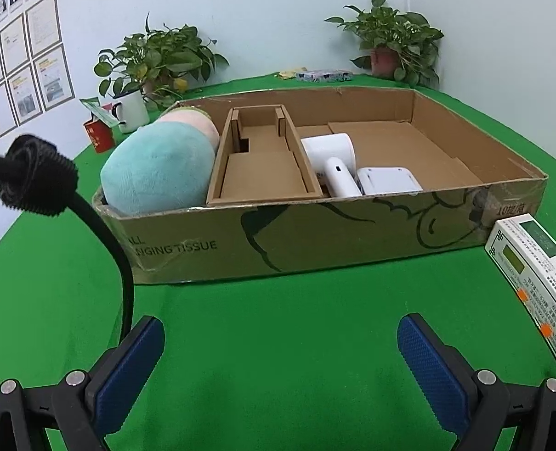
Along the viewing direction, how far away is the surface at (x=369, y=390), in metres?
0.149

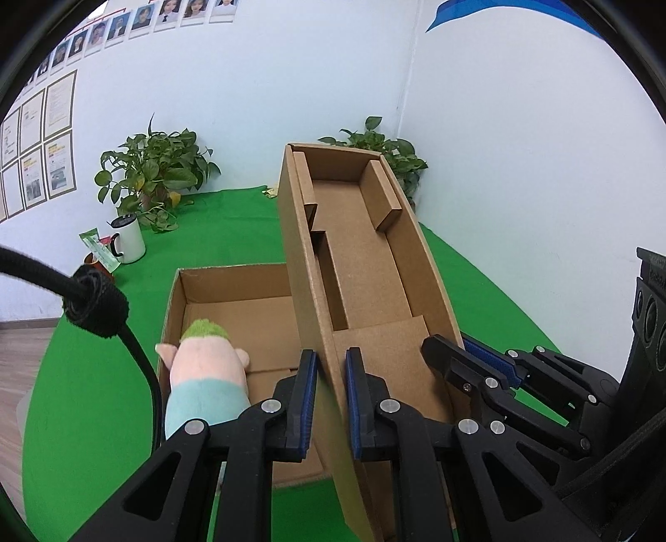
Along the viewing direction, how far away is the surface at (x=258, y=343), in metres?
0.422

